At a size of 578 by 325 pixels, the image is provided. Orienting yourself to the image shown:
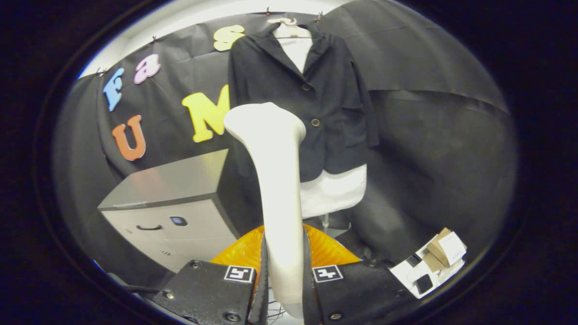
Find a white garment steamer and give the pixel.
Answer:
(276, 181)

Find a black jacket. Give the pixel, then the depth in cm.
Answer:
(312, 98), 43.0 cm

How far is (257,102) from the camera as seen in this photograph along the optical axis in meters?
0.417

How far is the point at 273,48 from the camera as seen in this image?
0.349m

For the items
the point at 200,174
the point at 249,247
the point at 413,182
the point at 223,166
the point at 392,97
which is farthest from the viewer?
the point at 413,182

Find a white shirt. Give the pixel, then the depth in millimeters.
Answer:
(332, 191), 525 millimeters

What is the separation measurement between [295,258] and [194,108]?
85.9cm

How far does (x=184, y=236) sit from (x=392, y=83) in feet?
3.125

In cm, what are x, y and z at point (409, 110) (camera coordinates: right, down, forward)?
(50.0, -24.8, 46.6)

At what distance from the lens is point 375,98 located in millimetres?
588

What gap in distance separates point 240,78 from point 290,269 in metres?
0.522

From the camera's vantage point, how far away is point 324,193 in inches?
20.63

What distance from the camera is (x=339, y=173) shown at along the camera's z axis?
1.638ft

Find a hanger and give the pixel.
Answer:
(290,28)

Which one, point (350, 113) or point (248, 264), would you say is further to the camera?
point (350, 113)

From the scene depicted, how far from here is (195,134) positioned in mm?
722

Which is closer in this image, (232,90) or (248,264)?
(248,264)

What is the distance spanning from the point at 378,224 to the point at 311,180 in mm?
821

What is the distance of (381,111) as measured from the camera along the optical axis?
0.597m

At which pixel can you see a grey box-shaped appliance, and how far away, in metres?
[171, 206], 0.249 metres

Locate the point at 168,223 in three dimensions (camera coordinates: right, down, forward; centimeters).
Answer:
(-29.1, 16.7, 25.9)

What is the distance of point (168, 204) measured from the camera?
244 millimetres
